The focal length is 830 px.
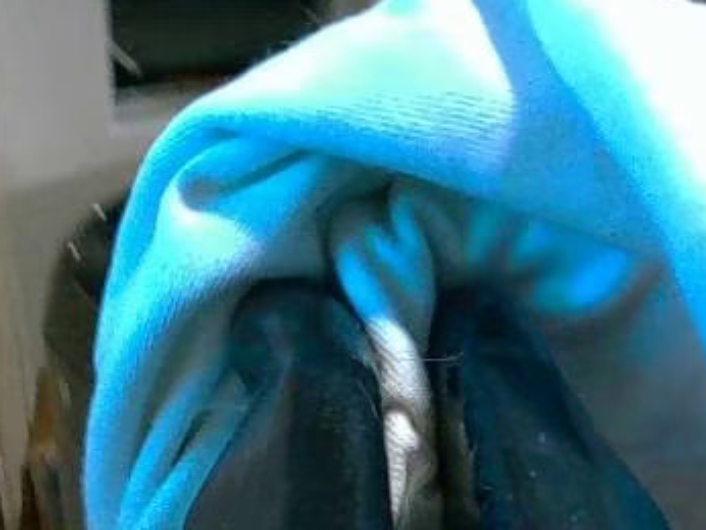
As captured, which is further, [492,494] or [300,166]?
[300,166]

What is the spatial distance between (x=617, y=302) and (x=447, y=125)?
0.029 metres

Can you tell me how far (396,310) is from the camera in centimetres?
8.7

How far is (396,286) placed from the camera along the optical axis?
8.8cm

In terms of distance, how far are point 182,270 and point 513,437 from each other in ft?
0.141

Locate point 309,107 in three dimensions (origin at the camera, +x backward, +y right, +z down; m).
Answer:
(-0.089, -0.005, -0.017)

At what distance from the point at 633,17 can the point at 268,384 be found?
4.8cm

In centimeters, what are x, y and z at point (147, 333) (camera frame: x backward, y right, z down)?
(-9.6, -2.4, 0.8)

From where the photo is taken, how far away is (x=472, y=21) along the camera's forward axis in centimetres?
8.6

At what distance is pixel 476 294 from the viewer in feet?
0.302

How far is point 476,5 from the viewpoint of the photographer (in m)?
0.087

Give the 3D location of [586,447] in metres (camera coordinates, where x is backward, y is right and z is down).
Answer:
(-0.069, 0.019, 0.015)

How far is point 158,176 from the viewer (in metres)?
0.103

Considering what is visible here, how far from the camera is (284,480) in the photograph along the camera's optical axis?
0.064 meters

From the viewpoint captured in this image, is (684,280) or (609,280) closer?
(684,280)

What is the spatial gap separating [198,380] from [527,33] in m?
0.053

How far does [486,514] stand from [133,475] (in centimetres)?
5.5

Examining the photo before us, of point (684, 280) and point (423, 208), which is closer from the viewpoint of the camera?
point (684, 280)

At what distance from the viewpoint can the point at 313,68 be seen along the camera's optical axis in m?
0.092

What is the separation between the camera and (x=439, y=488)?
0.078 metres
